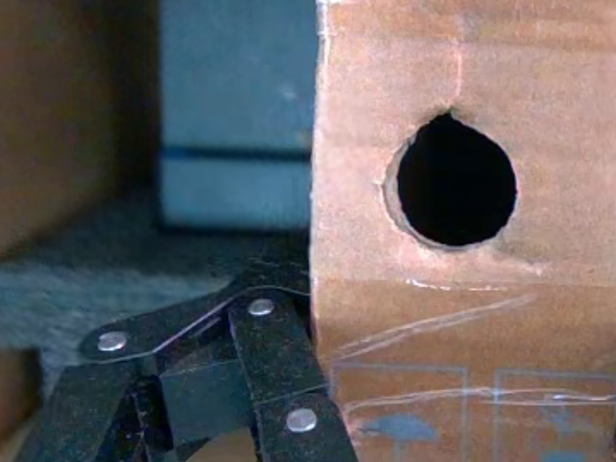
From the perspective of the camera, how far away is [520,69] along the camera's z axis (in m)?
0.096

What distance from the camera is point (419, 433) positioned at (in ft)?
0.379

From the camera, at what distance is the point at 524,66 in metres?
0.095

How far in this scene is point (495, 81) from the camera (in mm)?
97

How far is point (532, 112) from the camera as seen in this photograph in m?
0.097

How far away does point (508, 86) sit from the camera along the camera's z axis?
0.317 ft

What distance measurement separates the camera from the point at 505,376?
109 millimetres

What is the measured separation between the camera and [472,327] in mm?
108

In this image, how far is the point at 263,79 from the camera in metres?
0.424
